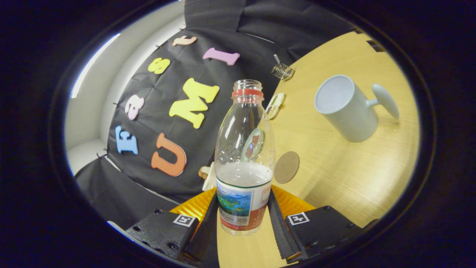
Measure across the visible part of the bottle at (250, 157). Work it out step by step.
Actual size ≈ 5.5 cm
Opposite edges: (214, 157), (275, 157)
Size in the image = 275 - 214 = 61 px
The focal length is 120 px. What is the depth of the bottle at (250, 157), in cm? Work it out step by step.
Depth = focal length · actual size / size in the image = 120 · 5.5 / 61 = 10.8 cm
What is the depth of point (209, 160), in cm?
78.7
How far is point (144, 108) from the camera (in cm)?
72.4
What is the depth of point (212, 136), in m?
0.774
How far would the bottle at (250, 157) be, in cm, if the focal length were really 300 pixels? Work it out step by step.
Depth = focal length · actual size / size in the image = 300 · 5.5 / 61 = 27.0 cm
